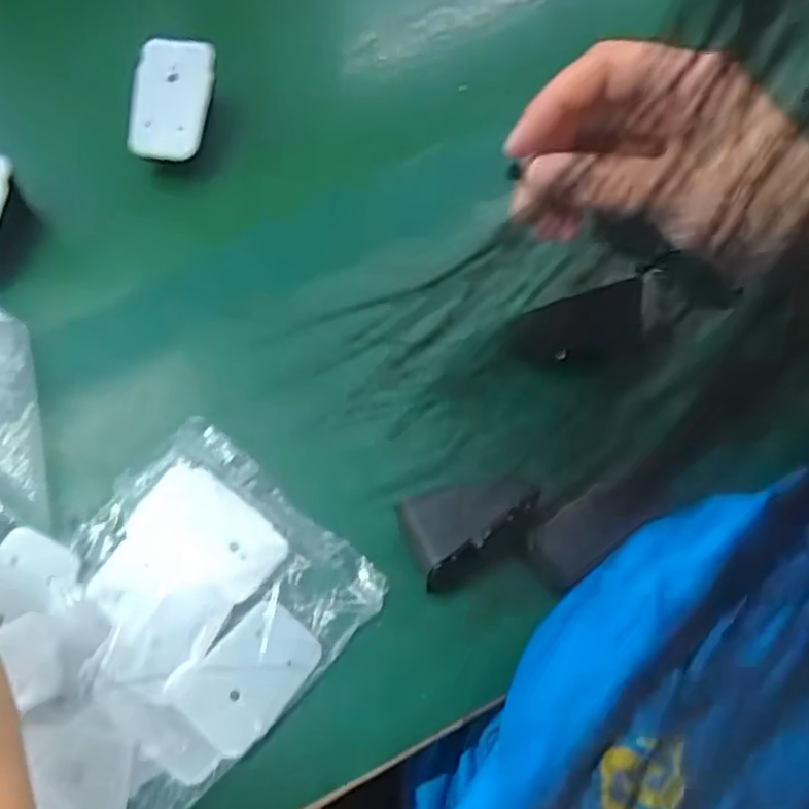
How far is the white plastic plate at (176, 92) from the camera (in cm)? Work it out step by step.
Edges: (179, 40), (162, 161)
Physical size ≈ 7.5 cm
Apparent size = √((179 - 162)² + (161 - 40)²) = 122 px
Focal length ≈ 660 px
Distance from the camera = focal length × physical size / apparent size = 660 × 7.5 / 122 = 40.6 cm
